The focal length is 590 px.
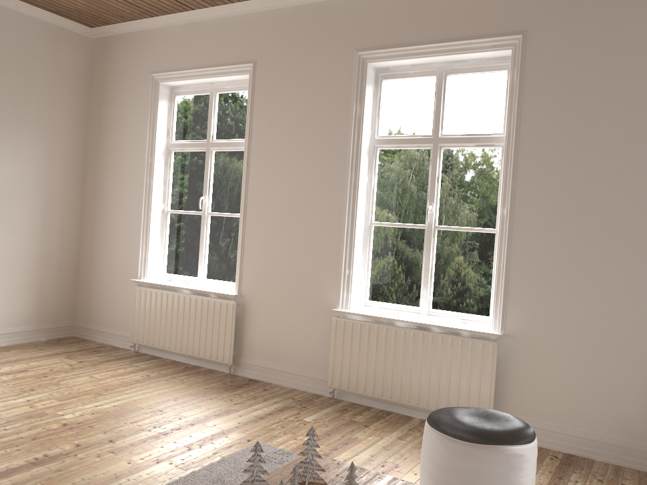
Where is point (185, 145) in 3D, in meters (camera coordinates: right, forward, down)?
(-1.29, 5.52, -0.91)

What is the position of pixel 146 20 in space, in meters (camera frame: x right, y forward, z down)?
(-1.65, 5.48, -2.07)

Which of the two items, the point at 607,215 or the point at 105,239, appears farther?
the point at 105,239

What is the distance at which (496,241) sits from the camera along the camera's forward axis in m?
4.05

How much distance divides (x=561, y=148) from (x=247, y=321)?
2733mm

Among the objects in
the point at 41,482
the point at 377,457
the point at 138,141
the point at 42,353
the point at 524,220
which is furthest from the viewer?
the point at 138,141

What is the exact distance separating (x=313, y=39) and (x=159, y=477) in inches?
130

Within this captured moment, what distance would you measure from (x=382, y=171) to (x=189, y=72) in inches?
81.1

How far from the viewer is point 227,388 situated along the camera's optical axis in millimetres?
4496

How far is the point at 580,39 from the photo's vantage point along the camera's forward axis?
11.9 feet

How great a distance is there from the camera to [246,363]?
16.0 feet

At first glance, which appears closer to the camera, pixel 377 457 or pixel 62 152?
pixel 377 457

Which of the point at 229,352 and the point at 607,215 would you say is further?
the point at 229,352

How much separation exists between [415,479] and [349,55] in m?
2.98

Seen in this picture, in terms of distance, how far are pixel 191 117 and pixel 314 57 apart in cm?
151

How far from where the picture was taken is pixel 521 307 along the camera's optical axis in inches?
149

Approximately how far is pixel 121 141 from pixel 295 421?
3351 mm

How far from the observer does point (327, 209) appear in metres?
4.52

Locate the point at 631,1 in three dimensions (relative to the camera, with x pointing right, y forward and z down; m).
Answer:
(1.82, 3.48, -1.43)

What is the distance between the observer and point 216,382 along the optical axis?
183 inches

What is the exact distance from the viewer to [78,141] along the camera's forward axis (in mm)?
5908

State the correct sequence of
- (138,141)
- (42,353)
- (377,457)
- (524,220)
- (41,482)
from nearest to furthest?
(41,482) → (377,457) → (524,220) → (42,353) → (138,141)

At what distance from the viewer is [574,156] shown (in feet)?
11.9
